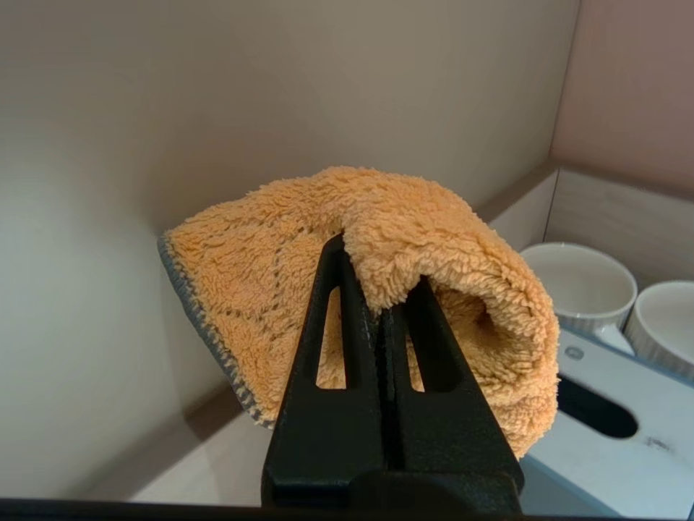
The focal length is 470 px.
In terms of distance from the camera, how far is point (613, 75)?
0.337 meters

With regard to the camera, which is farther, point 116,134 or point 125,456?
point 125,456

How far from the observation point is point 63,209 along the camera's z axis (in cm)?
14.4

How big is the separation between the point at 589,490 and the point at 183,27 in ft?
0.873

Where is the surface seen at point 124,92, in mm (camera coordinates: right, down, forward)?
(-70, -53, 145)

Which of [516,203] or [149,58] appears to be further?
[516,203]

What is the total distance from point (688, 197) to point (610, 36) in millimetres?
123

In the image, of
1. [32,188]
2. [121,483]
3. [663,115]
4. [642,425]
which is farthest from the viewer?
[663,115]

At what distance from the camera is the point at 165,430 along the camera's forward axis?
0.208m

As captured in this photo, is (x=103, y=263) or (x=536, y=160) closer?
(x=103, y=263)

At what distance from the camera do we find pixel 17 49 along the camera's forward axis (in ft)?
0.395

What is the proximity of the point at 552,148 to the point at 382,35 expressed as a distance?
0.744 feet

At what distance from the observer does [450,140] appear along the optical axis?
11.81 inches

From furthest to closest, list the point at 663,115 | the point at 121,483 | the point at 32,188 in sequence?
1. the point at 663,115
2. the point at 121,483
3. the point at 32,188

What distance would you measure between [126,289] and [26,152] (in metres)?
0.059

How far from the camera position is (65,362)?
16.3cm

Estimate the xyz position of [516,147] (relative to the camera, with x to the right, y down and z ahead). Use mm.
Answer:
(128, -86, 363)

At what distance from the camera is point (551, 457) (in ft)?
0.805

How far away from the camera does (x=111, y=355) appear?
177 mm

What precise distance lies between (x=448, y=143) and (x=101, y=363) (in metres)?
0.232

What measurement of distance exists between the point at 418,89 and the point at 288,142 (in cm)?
9.3

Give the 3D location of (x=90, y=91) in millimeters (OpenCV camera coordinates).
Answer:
(-77, -51, 137)

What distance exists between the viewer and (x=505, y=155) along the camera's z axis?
0.355 metres
